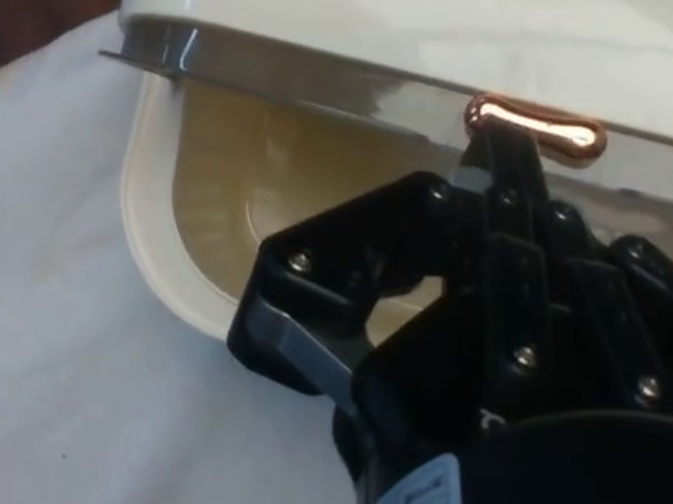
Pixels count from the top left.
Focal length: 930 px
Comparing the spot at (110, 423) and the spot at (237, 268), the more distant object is the spot at (110, 423).
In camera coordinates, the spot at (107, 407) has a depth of 58.5 cm.
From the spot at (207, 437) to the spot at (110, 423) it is 6.2 cm.
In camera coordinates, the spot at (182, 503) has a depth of 57.7 cm.
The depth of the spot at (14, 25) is 64.2 cm.
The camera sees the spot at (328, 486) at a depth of 56.0 cm.
